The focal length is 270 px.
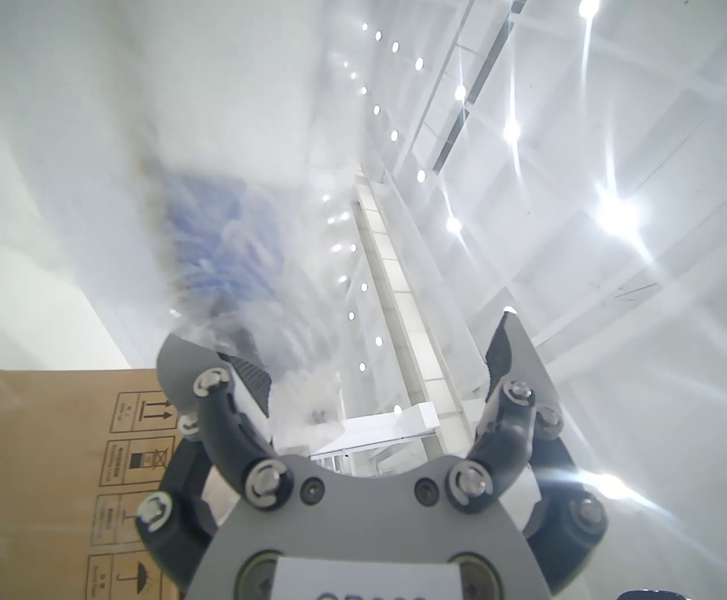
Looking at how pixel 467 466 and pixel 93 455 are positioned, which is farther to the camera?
pixel 93 455

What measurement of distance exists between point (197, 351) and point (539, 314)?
4.82 m

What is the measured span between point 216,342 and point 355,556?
2.82 inches

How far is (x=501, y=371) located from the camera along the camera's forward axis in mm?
96

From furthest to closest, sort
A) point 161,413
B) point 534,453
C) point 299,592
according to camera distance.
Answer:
point 161,413
point 534,453
point 299,592

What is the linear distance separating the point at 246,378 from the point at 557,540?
96mm

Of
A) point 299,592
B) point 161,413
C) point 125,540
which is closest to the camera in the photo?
point 299,592

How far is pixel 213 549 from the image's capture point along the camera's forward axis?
0.05m

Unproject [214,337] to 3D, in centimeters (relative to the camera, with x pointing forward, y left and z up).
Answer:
(9.0, 5.2, -1.3)

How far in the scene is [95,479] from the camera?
162 mm

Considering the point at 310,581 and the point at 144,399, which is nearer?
the point at 310,581

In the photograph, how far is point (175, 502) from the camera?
6.4cm

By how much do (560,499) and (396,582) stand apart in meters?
0.05

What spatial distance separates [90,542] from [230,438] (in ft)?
0.65

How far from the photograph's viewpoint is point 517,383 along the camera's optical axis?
0.08 metres

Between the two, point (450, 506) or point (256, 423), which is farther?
point (256, 423)

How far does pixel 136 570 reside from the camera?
15.6cm

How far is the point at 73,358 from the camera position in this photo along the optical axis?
0.996 ft

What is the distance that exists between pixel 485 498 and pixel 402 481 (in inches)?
0.69

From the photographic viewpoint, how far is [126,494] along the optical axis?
16.4cm

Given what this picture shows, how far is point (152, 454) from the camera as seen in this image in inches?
7.16

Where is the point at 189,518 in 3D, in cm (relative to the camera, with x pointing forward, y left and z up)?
(6.5, 4.6, -5.6)

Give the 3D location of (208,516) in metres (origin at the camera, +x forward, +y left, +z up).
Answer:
(0.070, 0.044, -0.059)
